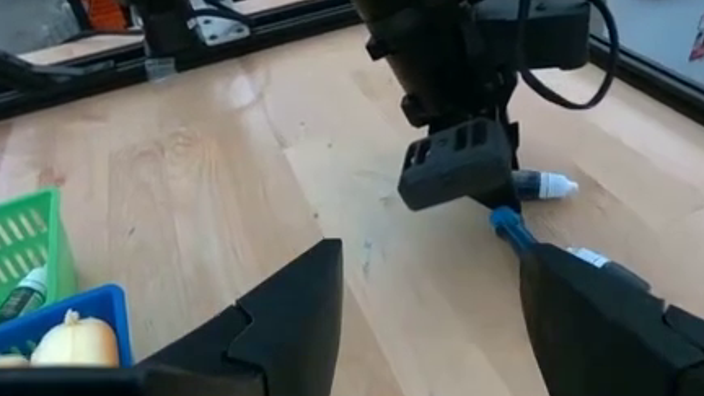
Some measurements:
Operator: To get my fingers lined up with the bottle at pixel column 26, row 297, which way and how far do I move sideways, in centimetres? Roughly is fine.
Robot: left: 22
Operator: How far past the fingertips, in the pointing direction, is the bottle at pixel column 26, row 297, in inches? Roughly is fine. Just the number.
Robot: 7
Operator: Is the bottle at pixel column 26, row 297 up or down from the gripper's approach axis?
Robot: down
